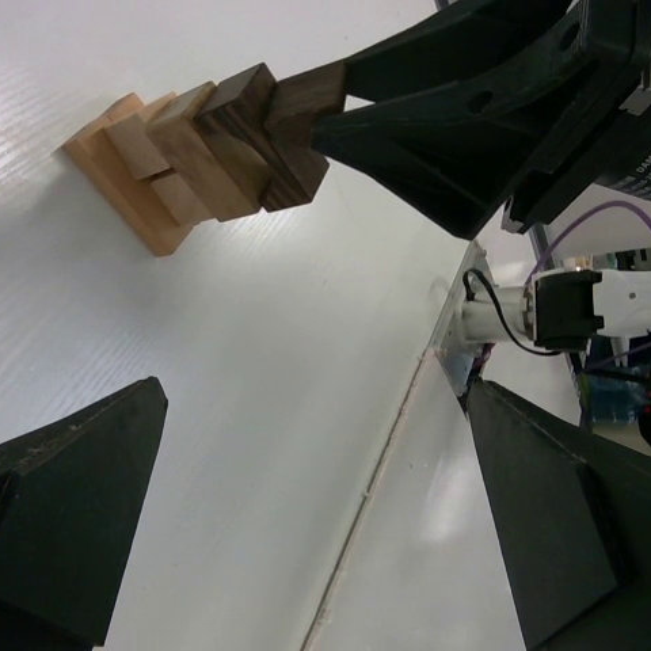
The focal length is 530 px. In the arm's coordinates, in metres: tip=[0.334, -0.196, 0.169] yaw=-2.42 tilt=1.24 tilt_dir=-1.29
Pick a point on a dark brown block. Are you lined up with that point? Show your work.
Dark brown block: pixel (233, 111)
Where the gripper would land if lowered straight down: (49, 400)
Gap right in the image ~ 0.025 m
Gap up in the image ~ 0.122 m
Image right, in the arm's axes = (cos(yaw), sin(yaw)) = (cos(-2.42), sin(-2.42)) = (-0.751, -0.661)
Image up, in the arm's axes = (-sin(yaw), cos(yaw)) = (0.661, -0.751)
Move = gap right * image right + gap up * image up = 0.025 * (-0.751, -0.661) + 0.122 * (0.661, -0.751) = (0.062, -0.108) m
New position = tip + move = (0.334, -0.196) + (0.062, -0.108) = (0.396, -0.304) m
Distance to move = sqrt(0.062**2 + (-0.108)**2) = 0.125 m
Lined up (within 0.02 m)? 0.125 >= 0.02, so no
